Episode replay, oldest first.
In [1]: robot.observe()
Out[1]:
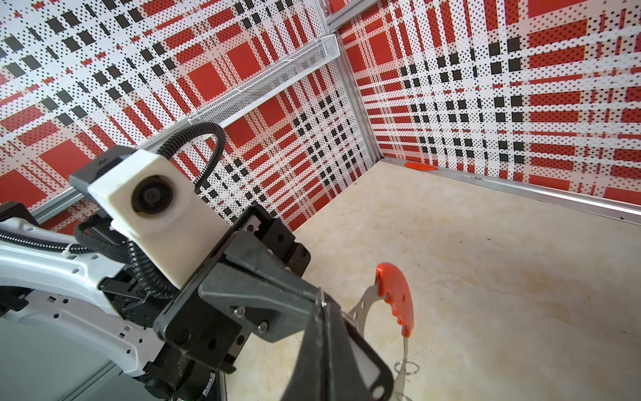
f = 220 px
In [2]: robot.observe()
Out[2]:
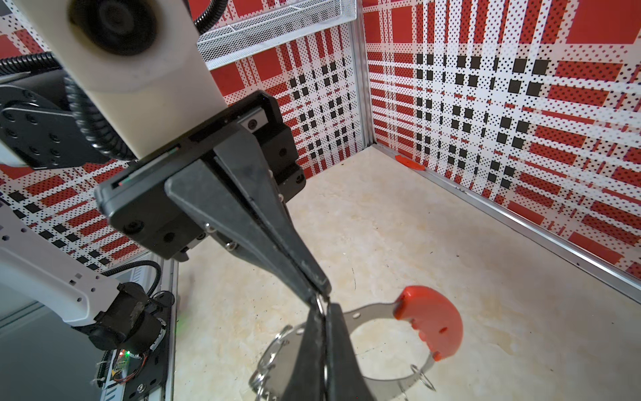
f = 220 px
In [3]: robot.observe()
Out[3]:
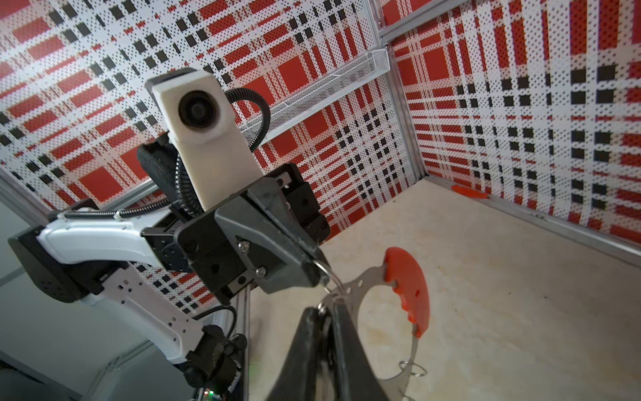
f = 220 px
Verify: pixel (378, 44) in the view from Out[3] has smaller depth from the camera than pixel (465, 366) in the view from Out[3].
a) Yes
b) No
b

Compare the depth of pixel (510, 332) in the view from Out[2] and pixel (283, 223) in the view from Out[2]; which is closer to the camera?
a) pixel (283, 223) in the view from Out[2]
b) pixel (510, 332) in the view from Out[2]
a

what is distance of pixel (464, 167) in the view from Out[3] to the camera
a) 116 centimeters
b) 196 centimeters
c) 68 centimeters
c

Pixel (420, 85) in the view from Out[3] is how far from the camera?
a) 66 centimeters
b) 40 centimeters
a

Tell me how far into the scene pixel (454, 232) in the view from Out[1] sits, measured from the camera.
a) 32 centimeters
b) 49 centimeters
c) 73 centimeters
b

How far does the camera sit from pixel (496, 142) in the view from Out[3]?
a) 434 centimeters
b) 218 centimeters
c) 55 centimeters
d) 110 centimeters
c

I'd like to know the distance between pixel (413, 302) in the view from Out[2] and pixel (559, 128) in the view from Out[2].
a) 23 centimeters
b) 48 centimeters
b

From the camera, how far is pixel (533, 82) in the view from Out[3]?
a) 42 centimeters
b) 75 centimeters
a

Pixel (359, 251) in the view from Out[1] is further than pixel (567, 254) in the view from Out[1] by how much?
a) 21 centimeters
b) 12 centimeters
a

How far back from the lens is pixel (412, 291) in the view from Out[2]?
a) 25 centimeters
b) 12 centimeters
b

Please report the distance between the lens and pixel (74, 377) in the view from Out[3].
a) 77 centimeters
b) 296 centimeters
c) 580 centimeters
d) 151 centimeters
a

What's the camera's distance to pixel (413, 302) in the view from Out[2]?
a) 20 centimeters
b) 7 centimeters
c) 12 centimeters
c

